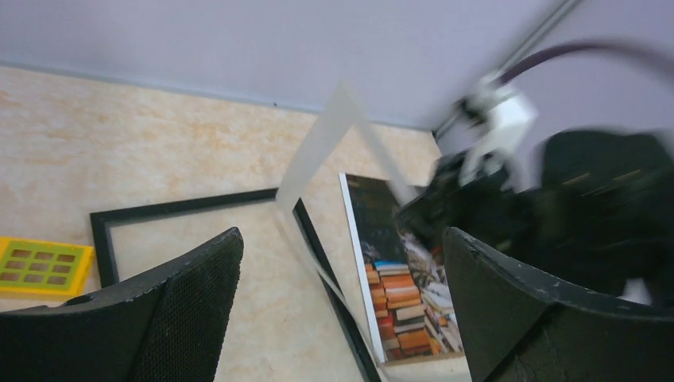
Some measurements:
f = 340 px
Prompt: Is the small yellow gridded block positioned to the left or right of the gripper in this frame?
Response: Left.

Prompt: how far in front of the tool tip is the small yellow gridded block, along the approach
(Unit: mm) A rough figure will do.
Response: About 112 millimeters.

